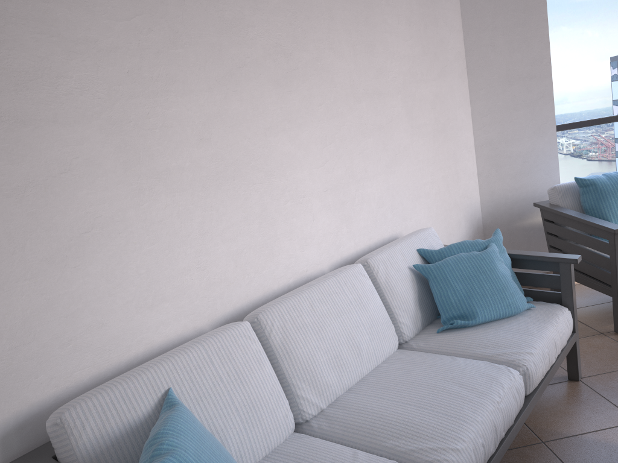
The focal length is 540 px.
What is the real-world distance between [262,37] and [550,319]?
165 centimetres

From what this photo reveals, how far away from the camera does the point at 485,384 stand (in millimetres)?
1806

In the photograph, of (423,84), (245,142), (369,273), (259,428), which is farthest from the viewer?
(423,84)

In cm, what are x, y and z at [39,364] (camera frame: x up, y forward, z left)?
(-35, 140, 71)

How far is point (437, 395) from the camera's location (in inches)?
69.4

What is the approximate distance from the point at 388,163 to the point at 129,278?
5.17 ft

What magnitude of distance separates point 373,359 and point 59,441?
114 centimetres

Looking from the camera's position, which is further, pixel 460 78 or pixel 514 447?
pixel 460 78

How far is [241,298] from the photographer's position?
6.42ft

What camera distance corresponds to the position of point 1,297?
133 centimetres

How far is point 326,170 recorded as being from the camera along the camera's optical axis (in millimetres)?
2358

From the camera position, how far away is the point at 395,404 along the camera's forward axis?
1.74m

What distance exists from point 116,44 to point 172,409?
1.05 meters

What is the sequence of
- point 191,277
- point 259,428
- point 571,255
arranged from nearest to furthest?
point 259,428 → point 191,277 → point 571,255

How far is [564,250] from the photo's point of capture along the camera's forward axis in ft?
10.8

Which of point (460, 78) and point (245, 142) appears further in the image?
point (460, 78)

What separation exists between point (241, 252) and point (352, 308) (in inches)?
18.8

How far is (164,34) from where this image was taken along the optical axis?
1.71 meters

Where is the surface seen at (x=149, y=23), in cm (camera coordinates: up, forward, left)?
(65, 167, 50)

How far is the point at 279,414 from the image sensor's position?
166 cm

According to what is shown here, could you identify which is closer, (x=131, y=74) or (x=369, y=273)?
(x=131, y=74)

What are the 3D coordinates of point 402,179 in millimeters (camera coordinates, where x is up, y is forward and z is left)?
(280, 2873, -504)

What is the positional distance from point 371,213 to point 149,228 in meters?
1.26
